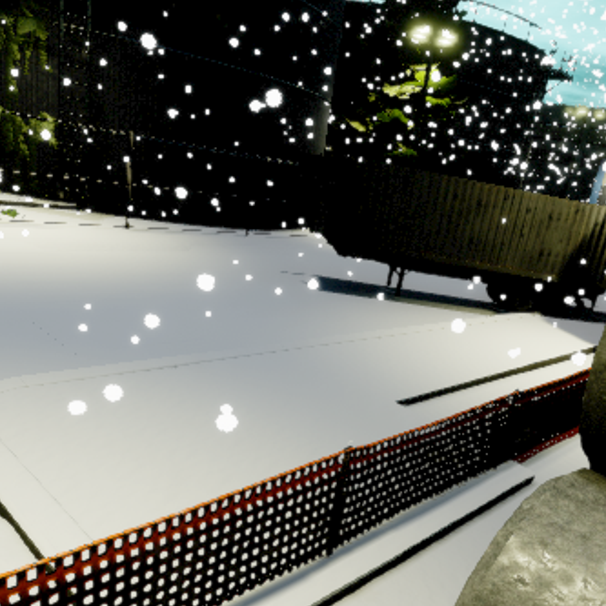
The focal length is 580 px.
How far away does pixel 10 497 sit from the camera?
541 centimetres

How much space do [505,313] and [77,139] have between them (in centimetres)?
1648

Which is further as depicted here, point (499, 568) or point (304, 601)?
point (304, 601)

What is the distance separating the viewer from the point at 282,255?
22.1m

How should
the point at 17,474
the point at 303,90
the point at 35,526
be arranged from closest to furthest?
the point at 35,526 → the point at 17,474 → the point at 303,90

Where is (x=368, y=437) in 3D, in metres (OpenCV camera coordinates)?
(0.89, 1.80, 7.52)

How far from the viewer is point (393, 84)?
32.3 metres

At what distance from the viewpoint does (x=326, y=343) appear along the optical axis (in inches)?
445

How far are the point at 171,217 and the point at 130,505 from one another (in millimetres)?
20052

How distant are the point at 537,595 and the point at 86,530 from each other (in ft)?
12.8

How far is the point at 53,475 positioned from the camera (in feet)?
19.3

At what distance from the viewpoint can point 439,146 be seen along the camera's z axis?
32.4 m

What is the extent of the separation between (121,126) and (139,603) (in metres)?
21.9

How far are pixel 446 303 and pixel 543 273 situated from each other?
10.1 feet

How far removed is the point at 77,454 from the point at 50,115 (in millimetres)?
19742

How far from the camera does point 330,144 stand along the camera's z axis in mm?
38671

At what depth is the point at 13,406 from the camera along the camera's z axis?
7213 mm

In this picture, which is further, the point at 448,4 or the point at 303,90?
the point at 448,4

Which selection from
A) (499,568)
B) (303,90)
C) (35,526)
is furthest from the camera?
(303,90)

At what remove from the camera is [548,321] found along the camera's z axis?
16.8 m

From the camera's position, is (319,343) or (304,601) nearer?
(304,601)

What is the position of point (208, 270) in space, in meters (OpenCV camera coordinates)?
(-2.61, -0.83, 17.57)

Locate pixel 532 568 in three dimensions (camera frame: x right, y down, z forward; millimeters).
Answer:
(1199, 1389, 2768)
